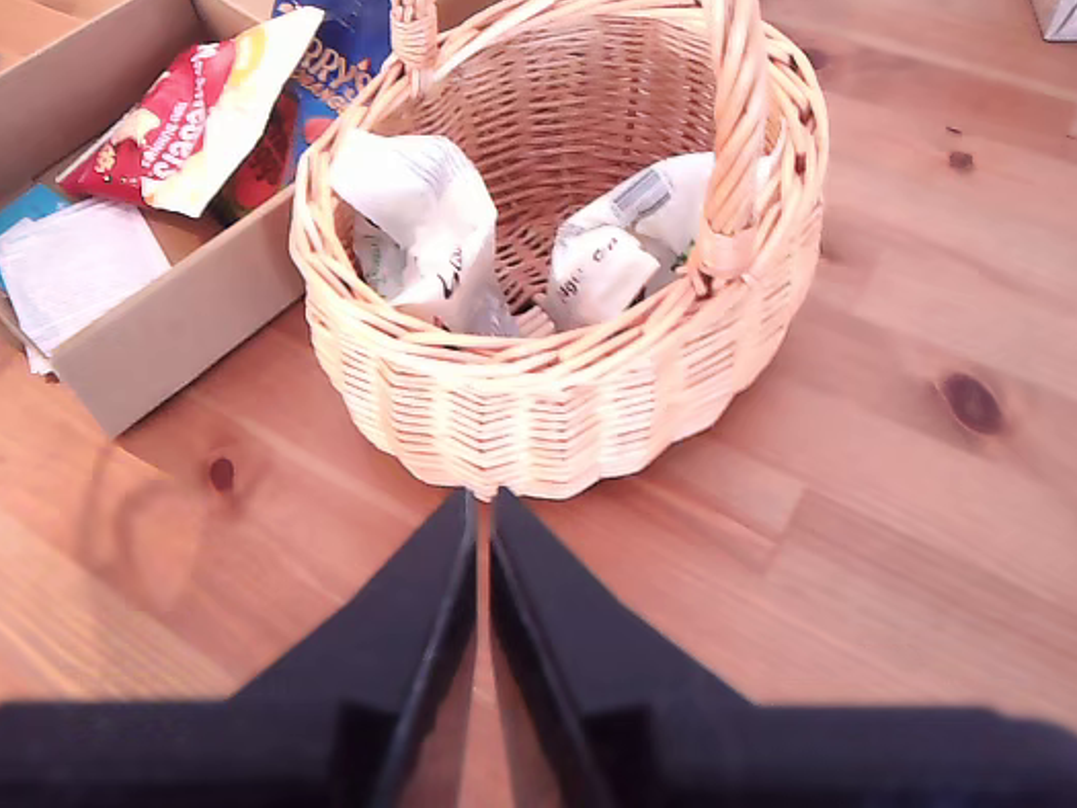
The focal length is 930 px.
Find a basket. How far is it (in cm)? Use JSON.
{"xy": [565, 89], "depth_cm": 43.0}
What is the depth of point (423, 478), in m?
0.385
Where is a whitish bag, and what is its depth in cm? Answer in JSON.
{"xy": [423, 228], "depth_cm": 36.7}
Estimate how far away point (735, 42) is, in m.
0.252
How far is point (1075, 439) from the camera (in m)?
0.388
